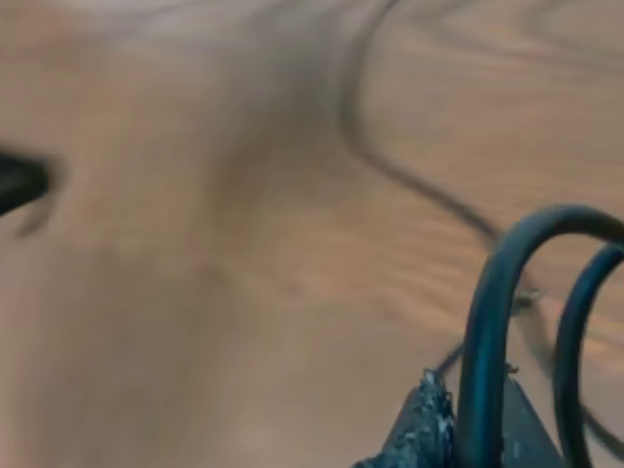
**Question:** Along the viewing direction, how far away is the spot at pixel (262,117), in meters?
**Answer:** About 0.618 meters.

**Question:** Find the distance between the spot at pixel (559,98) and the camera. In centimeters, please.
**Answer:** About 45.1 centimeters.

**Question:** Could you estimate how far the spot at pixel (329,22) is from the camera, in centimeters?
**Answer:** About 61.9 centimeters.

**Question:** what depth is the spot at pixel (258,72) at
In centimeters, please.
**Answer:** About 64.8 centimeters.

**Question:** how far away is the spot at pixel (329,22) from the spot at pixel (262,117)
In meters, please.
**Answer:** About 0.106 meters.

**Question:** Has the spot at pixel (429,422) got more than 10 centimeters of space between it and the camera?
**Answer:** No.

